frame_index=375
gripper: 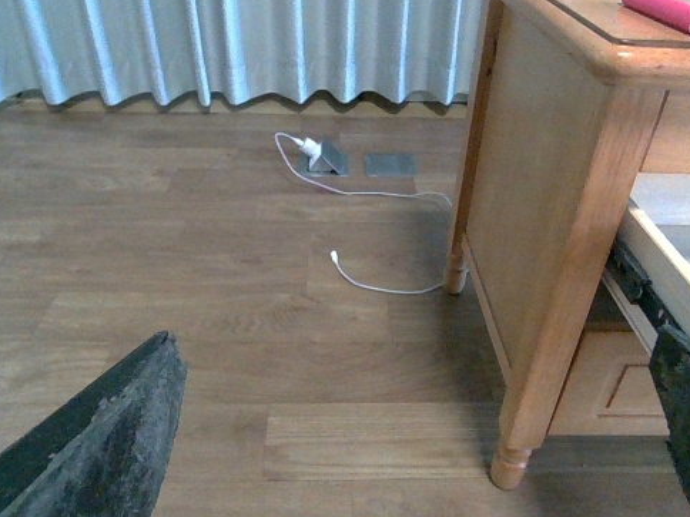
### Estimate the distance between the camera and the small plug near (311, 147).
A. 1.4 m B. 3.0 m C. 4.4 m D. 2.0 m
A. 1.4 m

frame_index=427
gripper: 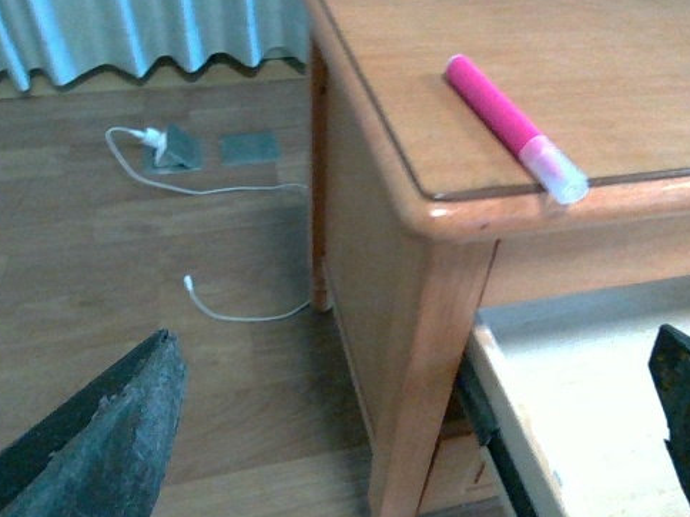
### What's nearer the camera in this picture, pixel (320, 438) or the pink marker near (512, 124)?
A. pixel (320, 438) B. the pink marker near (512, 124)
B. the pink marker near (512, 124)

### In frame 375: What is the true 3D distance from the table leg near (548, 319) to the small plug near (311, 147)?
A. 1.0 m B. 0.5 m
A. 1.0 m

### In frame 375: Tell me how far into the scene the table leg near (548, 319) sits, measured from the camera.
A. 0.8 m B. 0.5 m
B. 0.5 m

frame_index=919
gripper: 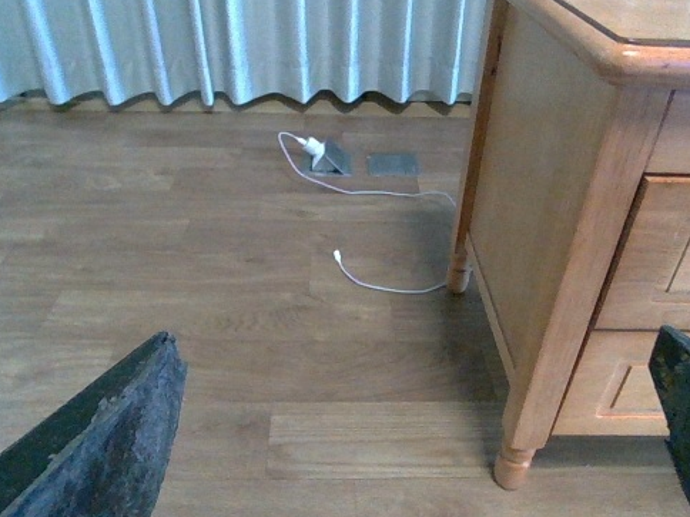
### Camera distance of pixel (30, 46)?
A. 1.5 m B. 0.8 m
A. 1.5 m

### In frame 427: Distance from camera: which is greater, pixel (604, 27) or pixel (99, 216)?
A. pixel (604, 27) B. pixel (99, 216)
B. pixel (99, 216)

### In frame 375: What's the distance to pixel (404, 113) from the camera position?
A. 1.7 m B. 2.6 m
A. 1.7 m

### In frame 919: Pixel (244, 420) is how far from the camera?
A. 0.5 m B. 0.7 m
B. 0.7 m

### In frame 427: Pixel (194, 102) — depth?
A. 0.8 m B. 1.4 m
B. 1.4 m

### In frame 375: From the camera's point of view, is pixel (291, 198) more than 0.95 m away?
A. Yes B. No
A. Yes

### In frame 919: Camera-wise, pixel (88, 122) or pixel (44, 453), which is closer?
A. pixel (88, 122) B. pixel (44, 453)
B. pixel (44, 453)

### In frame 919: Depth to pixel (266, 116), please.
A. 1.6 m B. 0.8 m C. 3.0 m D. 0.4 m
A. 1.6 m

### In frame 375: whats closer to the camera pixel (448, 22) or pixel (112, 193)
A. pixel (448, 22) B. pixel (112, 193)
B. pixel (112, 193)

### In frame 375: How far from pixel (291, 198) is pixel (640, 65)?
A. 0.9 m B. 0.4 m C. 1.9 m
A. 0.9 m

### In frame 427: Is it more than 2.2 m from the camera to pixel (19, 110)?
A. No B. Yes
A. No

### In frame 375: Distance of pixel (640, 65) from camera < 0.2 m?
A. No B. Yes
A. No

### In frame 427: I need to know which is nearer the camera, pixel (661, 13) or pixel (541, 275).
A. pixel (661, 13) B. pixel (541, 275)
B. pixel (541, 275)

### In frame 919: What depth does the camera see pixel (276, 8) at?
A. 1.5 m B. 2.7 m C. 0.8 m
A. 1.5 m

